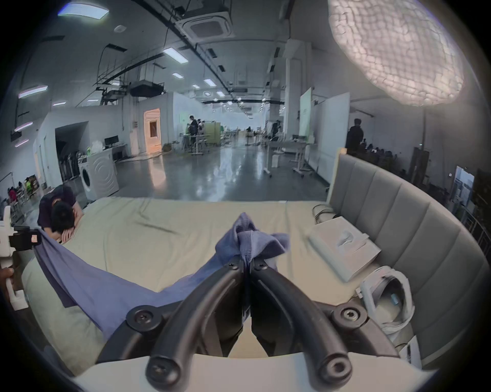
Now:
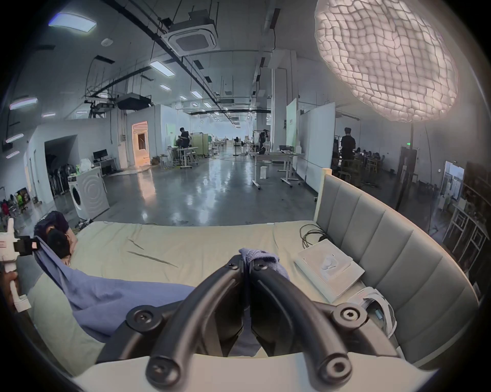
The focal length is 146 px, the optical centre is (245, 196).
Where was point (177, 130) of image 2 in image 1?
[189, 117]
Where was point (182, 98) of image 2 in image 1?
[195, 87]
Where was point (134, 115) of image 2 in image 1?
[146, 103]
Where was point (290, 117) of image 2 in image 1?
[304, 106]
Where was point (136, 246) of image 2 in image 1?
[143, 217]
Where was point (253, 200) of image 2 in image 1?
[264, 186]
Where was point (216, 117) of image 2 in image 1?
[228, 106]
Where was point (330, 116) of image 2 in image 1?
[344, 106]
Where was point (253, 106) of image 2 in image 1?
[267, 96]
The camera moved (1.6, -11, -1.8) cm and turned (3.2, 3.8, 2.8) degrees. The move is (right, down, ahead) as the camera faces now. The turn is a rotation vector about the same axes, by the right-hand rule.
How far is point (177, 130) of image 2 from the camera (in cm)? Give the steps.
Same point in image 1: (189, 117)
Lens distortion: too large to triangulate
Depth ≈ 647.0 cm
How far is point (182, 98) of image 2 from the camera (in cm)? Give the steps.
Same point in image 1: (195, 87)
Lens distortion: too large to triangulate
Depth ≈ 595.6 cm
